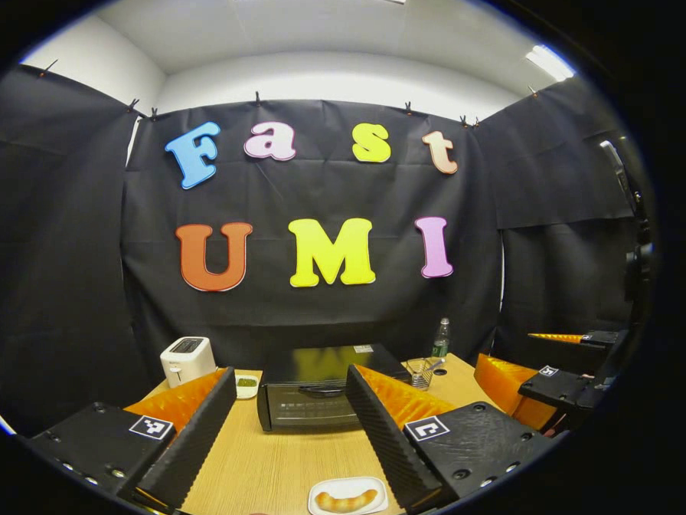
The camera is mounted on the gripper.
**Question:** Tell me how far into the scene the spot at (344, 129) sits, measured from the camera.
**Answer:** 968 millimetres

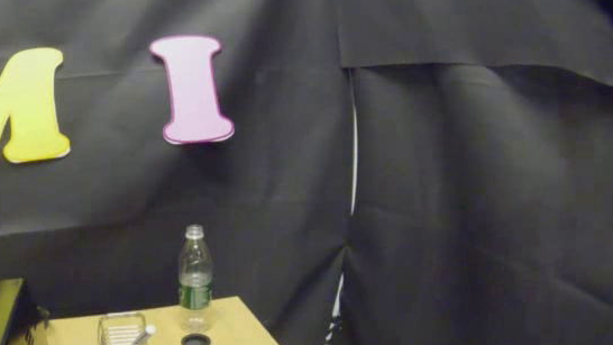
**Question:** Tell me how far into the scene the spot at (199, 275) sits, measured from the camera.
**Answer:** 567 millimetres

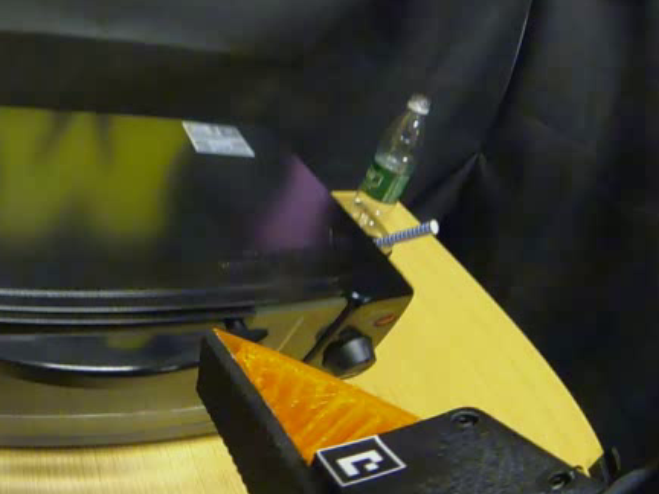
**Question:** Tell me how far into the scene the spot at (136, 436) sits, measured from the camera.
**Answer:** 278 millimetres

